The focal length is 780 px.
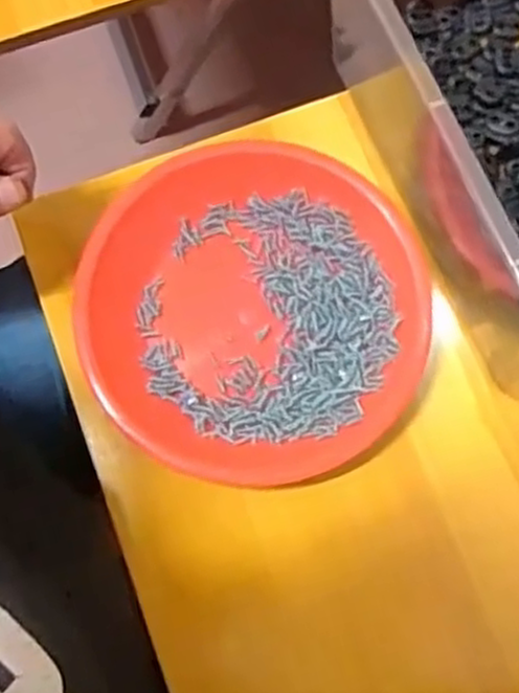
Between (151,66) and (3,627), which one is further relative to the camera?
(151,66)

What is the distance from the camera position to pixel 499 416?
0.446m

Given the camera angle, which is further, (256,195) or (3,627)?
(256,195)

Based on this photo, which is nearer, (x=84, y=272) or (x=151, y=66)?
(x=84, y=272)

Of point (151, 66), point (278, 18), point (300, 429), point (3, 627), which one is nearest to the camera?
point (3, 627)

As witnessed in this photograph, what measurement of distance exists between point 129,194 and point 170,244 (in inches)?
1.50

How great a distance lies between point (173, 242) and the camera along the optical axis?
0.465m

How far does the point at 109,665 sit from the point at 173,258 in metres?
0.230

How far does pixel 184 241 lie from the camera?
470 millimetres

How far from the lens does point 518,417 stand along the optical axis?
446mm

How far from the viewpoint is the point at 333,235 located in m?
0.462

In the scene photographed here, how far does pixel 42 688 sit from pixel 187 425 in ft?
0.622

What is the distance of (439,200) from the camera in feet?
1.536

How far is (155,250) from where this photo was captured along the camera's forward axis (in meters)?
0.462

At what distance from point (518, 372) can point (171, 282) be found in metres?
0.210

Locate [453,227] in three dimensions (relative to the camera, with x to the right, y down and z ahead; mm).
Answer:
(117, -72, 466)

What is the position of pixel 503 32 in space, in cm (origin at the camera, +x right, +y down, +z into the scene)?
(15.9, -20.4, 49.6)

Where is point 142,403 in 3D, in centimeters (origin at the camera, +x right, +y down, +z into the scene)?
(-6.6, 3.2, 44.0)

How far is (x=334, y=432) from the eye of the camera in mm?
428

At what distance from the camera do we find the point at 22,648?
0.876ft

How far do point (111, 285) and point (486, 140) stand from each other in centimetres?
24.5

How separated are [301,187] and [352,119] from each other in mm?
75

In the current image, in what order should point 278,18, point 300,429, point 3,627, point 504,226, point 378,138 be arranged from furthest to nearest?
point 278,18 → point 378,138 → point 300,429 → point 504,226 → point 3,627
